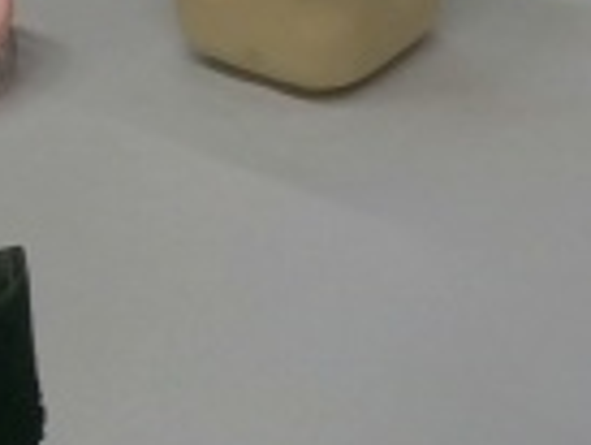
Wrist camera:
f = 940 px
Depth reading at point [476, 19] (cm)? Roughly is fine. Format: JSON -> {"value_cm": 38}
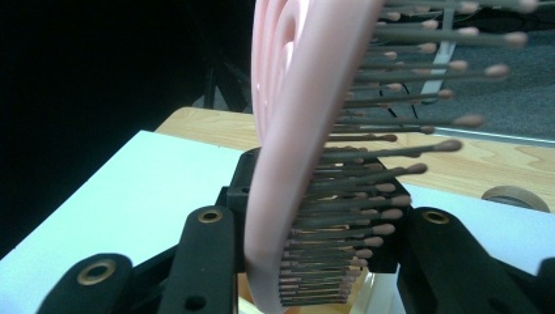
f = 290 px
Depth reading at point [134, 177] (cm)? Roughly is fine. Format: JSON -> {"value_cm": 43}
